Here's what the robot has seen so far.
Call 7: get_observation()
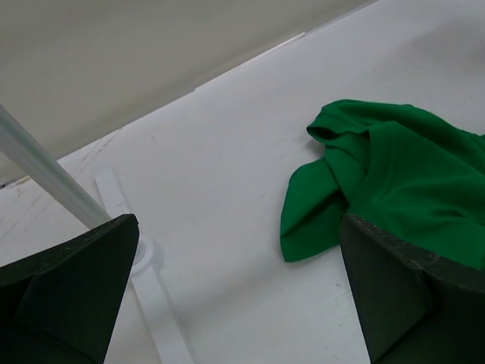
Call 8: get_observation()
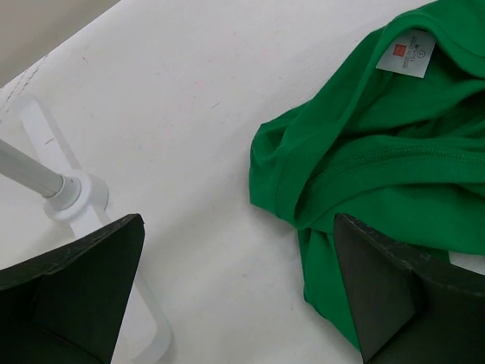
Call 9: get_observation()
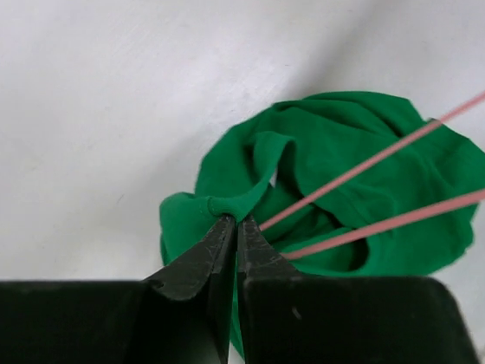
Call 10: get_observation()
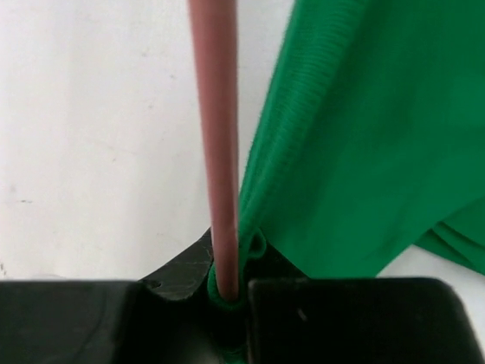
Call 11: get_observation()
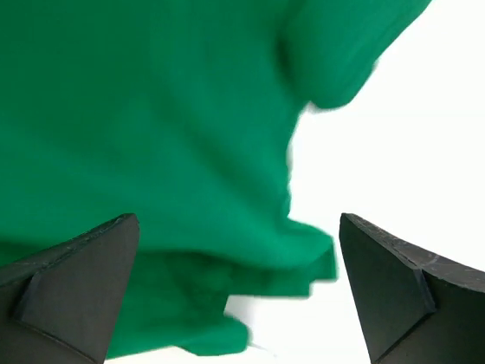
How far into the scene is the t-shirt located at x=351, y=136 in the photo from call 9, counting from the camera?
34.3 cm
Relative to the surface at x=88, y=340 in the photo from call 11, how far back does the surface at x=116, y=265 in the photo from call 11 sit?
2.2 cm
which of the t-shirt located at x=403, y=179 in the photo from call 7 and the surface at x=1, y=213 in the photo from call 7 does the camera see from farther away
the surface at x=1, y=213 in the photo from call 7
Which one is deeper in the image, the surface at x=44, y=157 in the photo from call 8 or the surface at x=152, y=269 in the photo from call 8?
the surface at x=44, y=157 in the photo from call 8
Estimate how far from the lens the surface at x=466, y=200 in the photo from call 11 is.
43.5 cm
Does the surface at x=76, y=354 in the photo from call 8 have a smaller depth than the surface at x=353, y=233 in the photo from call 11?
yes
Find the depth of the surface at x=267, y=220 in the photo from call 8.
29.2 cm
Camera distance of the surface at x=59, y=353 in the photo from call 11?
9.0 cm
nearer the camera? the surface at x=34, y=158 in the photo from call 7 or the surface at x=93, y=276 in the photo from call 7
the surface at x=93, y=276 in the photo from call 7
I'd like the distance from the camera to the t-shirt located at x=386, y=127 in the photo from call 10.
20.3 cm
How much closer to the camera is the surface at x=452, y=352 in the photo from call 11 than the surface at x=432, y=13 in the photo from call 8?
18.1 cm
